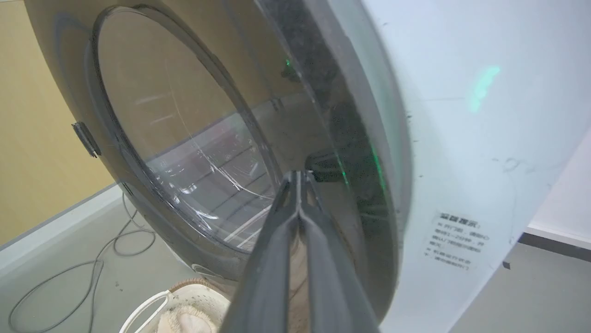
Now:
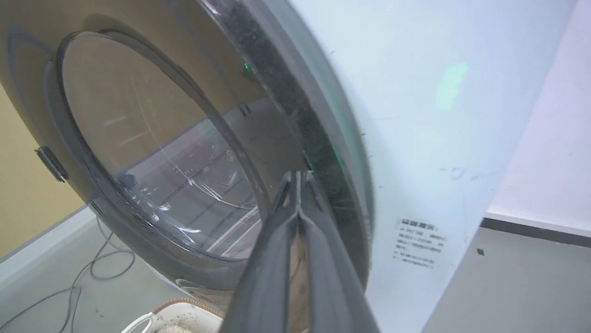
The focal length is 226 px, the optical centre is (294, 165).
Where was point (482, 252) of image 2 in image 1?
[510, 267]
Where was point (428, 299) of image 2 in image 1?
[457, 303]
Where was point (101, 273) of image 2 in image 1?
[123, 249]
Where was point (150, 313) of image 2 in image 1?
[167, 291]
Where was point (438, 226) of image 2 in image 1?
[481, 223]
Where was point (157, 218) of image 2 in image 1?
[177, 200]
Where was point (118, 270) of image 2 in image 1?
[140, 248]
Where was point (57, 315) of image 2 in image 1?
[79, 285]
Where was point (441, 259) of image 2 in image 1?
[479, 259]
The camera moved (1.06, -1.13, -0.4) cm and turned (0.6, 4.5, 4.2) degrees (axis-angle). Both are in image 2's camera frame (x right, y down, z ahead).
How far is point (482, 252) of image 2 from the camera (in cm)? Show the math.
Match in image 1: (510, 267)
Lens distortion: too large to triangulate
Depth: about 61.9 cm
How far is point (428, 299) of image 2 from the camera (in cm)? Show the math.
Match in image 1: (457, 303)
Lens distortion: too large to triangulate
Depth: about 19.1 cm
